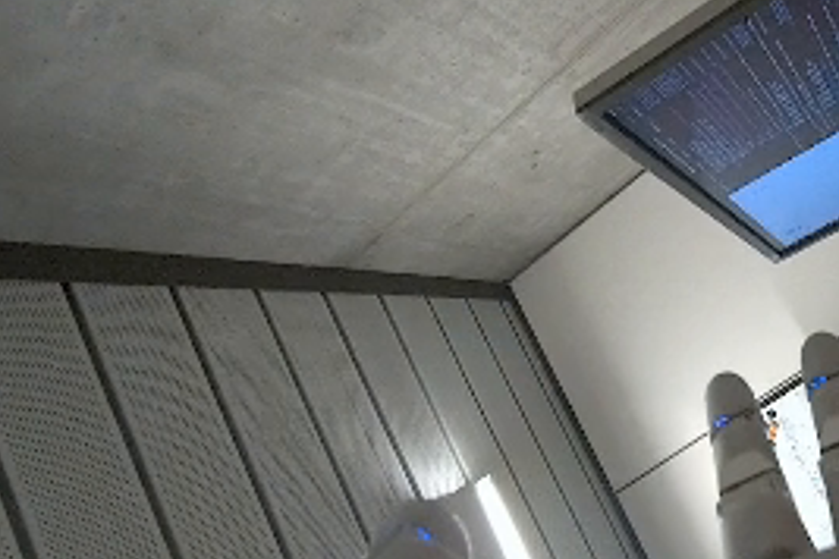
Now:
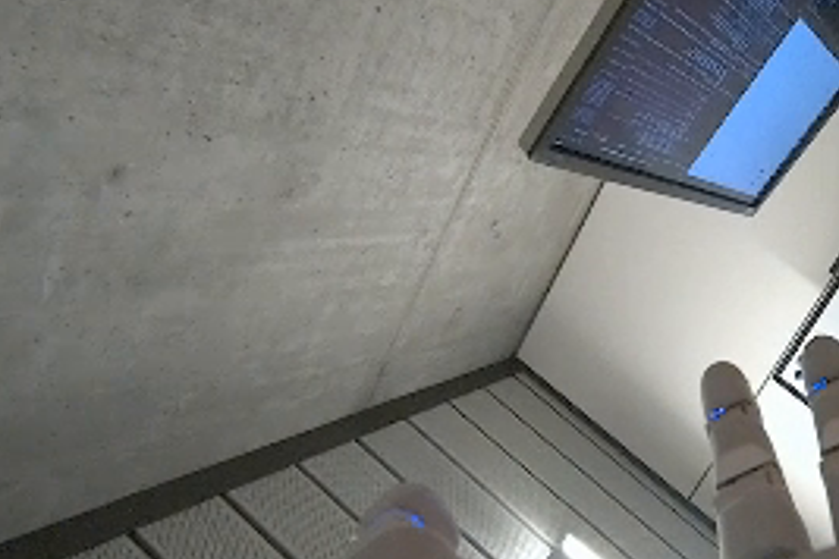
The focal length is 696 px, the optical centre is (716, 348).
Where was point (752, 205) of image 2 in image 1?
[780, 253]
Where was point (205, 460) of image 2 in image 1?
[167, 246]
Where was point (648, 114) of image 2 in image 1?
[711, 126]
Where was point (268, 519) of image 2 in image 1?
[205, 329]
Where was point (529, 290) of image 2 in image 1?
[544, 230]
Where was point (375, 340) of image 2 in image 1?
[379, 209]
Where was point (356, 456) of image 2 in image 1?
[316, 309]
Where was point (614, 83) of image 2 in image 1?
[688, 82]
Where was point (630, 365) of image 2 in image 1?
[611, 343]
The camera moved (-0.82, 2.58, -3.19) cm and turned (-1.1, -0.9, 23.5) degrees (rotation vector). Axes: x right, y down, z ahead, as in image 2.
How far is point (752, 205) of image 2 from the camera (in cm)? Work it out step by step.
Same point in image 1: (780, 253)
Lens distortion: small, but non-square pixels can throw off triangulation
Depth ≈ 125.2 cm
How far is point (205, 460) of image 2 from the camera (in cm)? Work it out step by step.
Same point in image 1: (167, 246)
Lens distortion: small, but non-square pixels can throw off triangulation
Depth ≈ 162.5 cm
